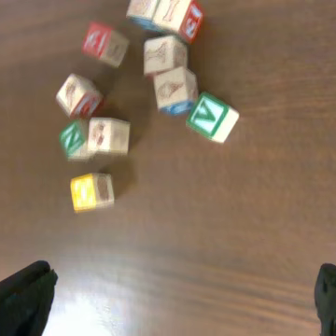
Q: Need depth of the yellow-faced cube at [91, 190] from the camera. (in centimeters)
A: 30.9
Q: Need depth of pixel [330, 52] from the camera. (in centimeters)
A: 23.5
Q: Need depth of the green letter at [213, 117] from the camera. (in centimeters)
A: 24.9
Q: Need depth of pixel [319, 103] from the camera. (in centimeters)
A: 23.9
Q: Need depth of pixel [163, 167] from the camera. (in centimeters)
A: 30.5
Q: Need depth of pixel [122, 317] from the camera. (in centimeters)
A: 32.4
